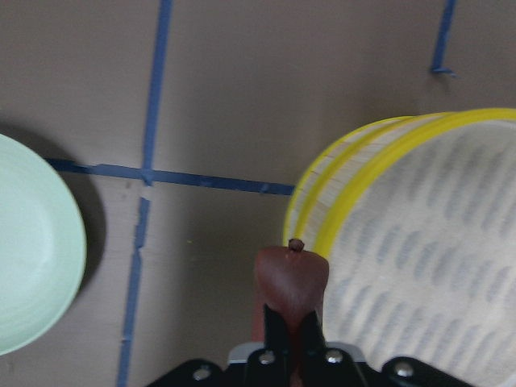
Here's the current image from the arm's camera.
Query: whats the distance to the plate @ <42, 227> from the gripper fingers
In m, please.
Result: 0.264 m.
